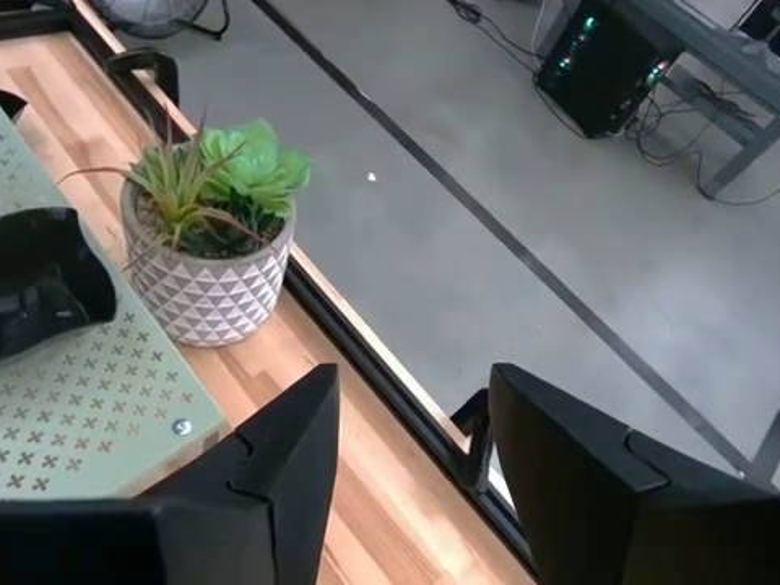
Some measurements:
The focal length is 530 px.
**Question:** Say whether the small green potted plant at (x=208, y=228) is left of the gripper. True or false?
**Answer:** True

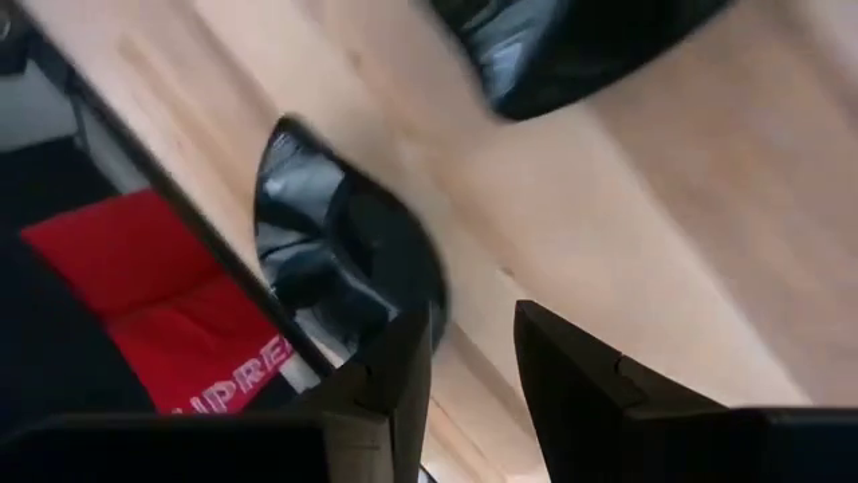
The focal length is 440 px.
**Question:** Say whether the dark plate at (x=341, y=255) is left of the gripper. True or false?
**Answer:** True

